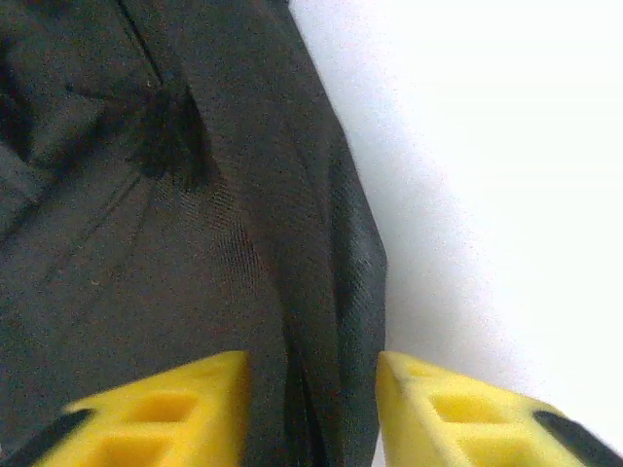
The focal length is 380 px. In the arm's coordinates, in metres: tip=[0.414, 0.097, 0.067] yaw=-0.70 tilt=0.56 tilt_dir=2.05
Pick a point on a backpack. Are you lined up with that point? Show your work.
Backpack: at (145, 244)
Where the gripper would land: (372, 310)
Gap right in the image ≈ -0.109 m
Gap up in the image ≈ 0.006 m
Image right, in the arm's axes = (cos(yaw), sin(yaw)) = (cos(-0.70), sin(-0.70)) = (0.765, -0.644)
Image up, in the arm's axes = (-sin(yaw), cos(yaw)) = (0.644, 0.765)
Move = gap right * image right + gap up * image up = -0.109 * (0.765, -0.644) + 0.006 * (0.644, 0.765) = (-0.080, 0.075) m
New position = tip + move = (0.414, 0.097) + (-0.080, 0.075) = (0.334, 0.172) m
Length of the move = sqrt((-0.080)^2 + 0.075^2) = 0.110 m
Lined up (within 0.02 m)? 0.110 >= 0.02, so no
